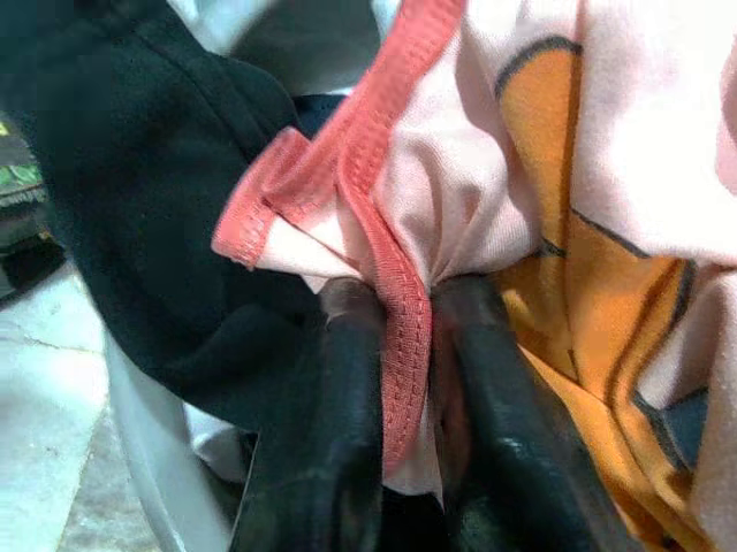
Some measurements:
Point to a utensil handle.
I'd need a view that shows the utensil handle, and this one doesn't.
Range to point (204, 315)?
Point (204, 315) sits about 122 mm away.
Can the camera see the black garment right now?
Yep.
